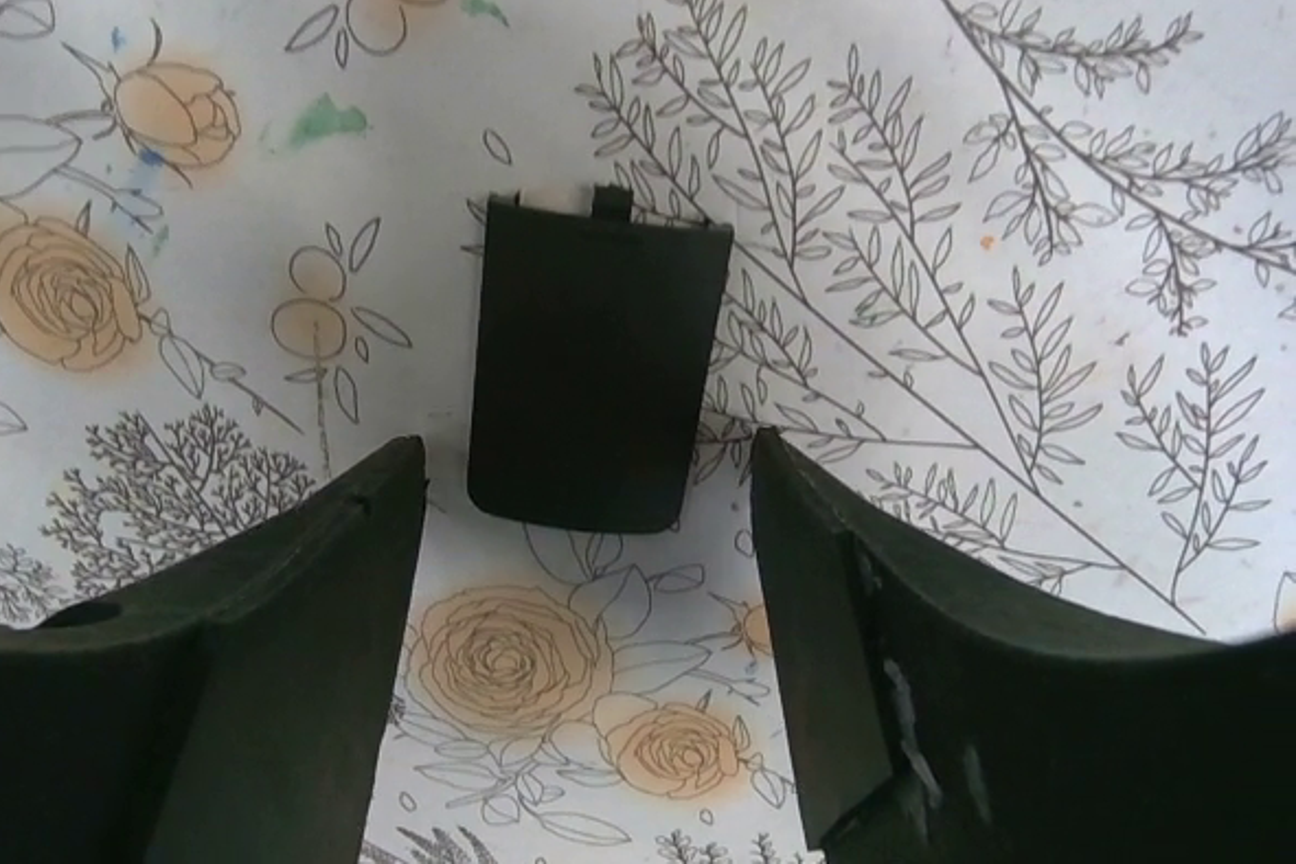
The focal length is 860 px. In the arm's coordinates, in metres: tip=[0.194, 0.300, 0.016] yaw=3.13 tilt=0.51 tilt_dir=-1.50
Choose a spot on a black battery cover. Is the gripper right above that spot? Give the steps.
Black battery cover: at (588, 358)
Spot straight below the gripper: (587, 458)
Error right in the picture ≈ 0.001 m
Error up in the picture ≈ 0.019 m
Picture right, in the arm's axes = (cos(yaw), sin(yaw)) = (cos(3.13), sin(3.13)) = (-1.000, 0.012)
Picture up, in the arm's axes = (-sin(yaw), cos(yaw)) = (-0.012, -1.000)
Move = error right · picture right + error up · picture up = 0.001 · (-1.000, 0.012) + 0.019 · (-0.012, -1.000) = (-0.001, -0.019) m
Goal = tip + move = (0.194, 0.300) + (-0.001, -0.019) = (0.193, 0.281) m
Length of the move = √((-0.001)² + (-0.019)²) = 0.019 m
Lined up (within 0.02 m)? 0.019 < 0.02, so yes
